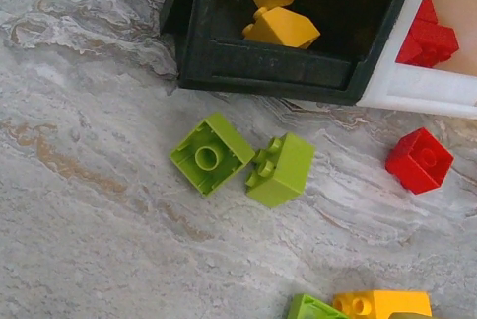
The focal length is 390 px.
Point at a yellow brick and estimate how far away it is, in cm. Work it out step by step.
Pixel: (279, 26)
Edge pixels: (255, 22), (318, 32)
Span in the image = sqrt((318 - 255)**2 + (32 - 22)**2) = 64 px
Actual span ~ 4.1 cm
Distance from the camera = focal length * actual span / span in the image = 390 * 4.1 / 64 = 25.0 cm
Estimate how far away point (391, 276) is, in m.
0.25
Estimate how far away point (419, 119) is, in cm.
30.3
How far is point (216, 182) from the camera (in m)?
0.21
